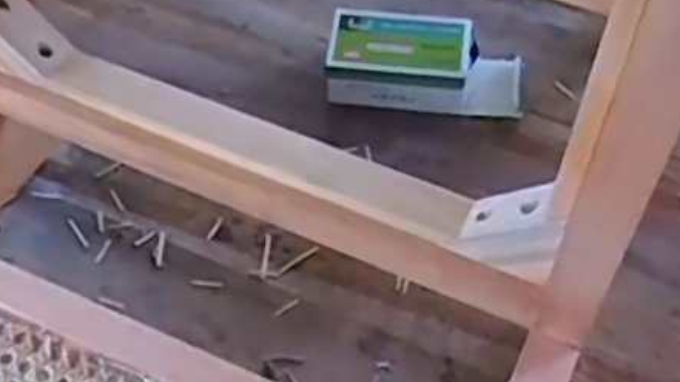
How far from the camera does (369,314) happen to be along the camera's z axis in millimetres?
697

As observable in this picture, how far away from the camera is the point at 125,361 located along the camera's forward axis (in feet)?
1.80

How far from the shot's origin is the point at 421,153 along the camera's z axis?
0.74m

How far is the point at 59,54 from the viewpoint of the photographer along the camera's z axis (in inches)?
24.19

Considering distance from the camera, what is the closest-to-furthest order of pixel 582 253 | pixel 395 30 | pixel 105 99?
pixel 582 253 < pixel 105 99 < pixel 395 30

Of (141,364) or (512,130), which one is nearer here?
(141,364)

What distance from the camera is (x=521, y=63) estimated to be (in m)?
0.77

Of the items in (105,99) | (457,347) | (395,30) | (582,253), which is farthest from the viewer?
(395,30)

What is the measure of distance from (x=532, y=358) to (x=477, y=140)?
0.831ft

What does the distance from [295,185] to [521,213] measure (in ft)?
0.47

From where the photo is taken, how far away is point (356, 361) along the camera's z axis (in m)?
0.68

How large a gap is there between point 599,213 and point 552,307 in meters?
0.09

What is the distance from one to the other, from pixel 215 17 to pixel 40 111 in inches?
9.03

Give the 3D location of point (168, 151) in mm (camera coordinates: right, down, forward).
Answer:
(-112, -26, 600)

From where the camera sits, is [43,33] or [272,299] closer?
[43,33]

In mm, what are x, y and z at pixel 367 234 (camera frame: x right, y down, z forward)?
(17, 27, 566)

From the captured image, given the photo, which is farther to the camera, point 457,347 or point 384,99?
point 384,99

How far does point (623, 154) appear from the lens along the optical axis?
0.42 m

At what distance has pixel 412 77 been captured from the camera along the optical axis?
2.413 feet

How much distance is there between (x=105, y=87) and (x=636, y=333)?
1.408 ft

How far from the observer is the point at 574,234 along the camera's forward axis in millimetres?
484

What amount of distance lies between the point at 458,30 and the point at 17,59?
34.0 centimetres

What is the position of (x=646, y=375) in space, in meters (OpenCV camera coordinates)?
(0.230, 0.138, 0.668)
